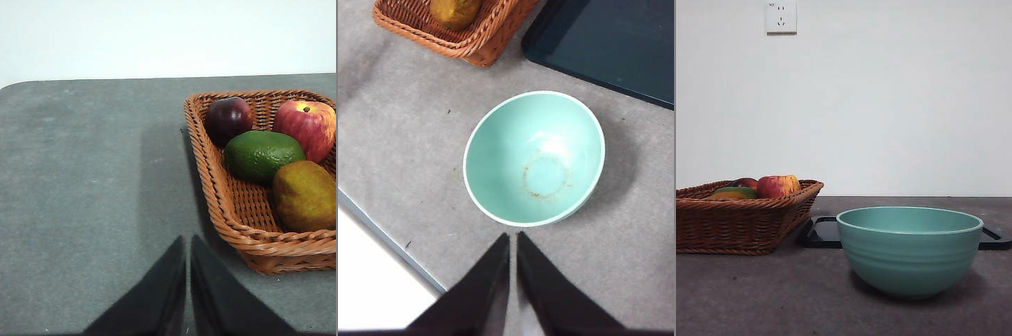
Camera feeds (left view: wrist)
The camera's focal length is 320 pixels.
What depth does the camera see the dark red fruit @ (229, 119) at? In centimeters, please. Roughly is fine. 38 cm.
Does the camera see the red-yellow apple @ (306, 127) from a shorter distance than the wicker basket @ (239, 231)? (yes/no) No.
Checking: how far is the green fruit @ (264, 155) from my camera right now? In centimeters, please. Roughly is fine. 31 cm.
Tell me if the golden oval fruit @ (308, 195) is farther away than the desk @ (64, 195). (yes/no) No.
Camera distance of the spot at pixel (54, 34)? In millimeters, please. 647 mm.
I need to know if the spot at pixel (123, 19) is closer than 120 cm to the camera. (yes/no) Yes.
